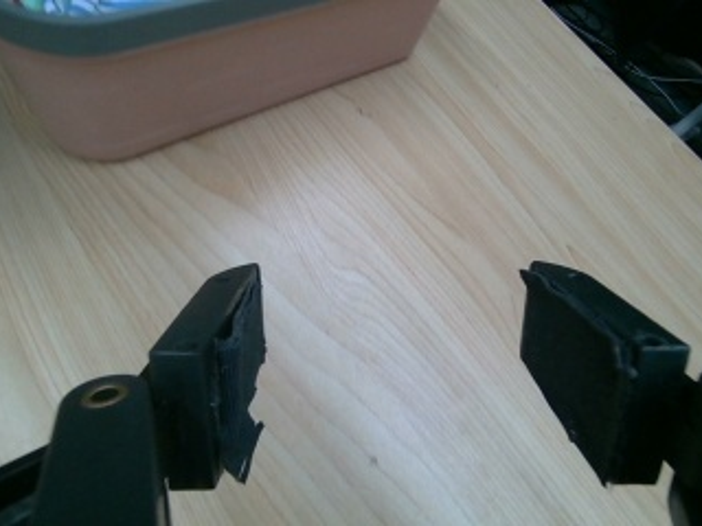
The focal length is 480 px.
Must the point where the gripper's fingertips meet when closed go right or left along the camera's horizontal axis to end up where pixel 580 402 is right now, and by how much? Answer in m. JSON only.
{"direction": "right", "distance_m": 0.029}

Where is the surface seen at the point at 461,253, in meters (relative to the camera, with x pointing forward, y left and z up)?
(0.277, -0.065, 0.006)

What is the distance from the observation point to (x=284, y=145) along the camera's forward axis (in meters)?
0.279

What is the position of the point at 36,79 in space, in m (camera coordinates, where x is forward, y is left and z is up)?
(0.192, 0.127, 0.074)

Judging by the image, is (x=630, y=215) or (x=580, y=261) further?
(x=630, y=215)

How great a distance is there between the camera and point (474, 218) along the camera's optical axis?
0.292 m

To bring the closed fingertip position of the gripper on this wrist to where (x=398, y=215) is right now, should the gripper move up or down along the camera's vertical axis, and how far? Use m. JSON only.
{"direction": "up", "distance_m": 0.034}

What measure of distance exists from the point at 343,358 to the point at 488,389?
0.077m

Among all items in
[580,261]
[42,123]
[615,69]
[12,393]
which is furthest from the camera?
[615,69]

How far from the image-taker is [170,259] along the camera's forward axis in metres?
0.229

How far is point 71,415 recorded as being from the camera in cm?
6.1

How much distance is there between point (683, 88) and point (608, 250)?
1723 mm

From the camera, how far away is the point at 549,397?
90mm

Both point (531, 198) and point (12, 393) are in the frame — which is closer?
point (12, 393)

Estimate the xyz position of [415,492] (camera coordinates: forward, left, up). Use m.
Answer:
(0.211, -0.029, -0.102)

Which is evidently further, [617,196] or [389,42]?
[617,196]

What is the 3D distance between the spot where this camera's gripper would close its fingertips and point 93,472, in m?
0.073

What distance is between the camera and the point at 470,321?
258 mm

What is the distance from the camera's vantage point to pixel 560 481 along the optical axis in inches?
9.07

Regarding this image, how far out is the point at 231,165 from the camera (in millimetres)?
263

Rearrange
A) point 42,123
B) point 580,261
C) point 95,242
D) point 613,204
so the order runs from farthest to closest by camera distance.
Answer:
point 613,204 > point 580,261 > point 42,123 > point 95,242

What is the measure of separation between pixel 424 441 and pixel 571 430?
149mm

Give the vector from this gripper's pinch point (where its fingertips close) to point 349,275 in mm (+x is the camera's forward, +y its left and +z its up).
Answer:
(139, 10, 0)

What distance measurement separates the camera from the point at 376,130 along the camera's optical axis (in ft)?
0.997

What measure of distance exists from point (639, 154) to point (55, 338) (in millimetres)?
403

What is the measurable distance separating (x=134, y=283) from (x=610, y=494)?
0.252 m

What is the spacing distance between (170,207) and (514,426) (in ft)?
0.674
